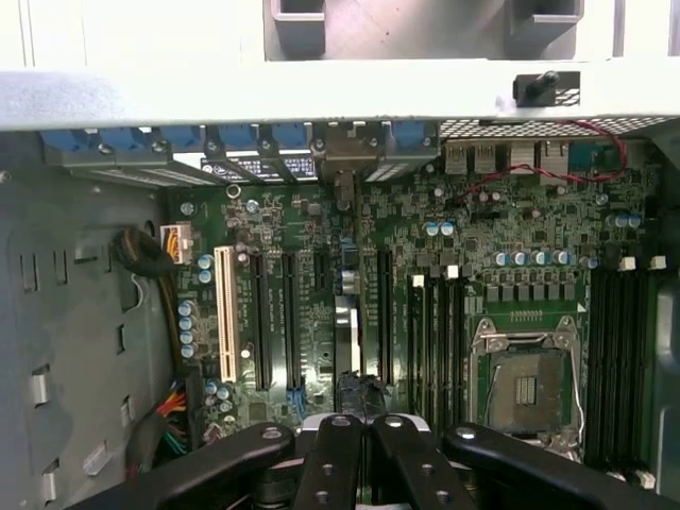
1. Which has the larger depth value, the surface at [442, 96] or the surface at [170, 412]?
surface at [170, 412]
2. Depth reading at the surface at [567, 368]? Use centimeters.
28.3
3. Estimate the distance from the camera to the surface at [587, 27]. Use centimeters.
28.3
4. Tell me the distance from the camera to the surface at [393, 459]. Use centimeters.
8.9
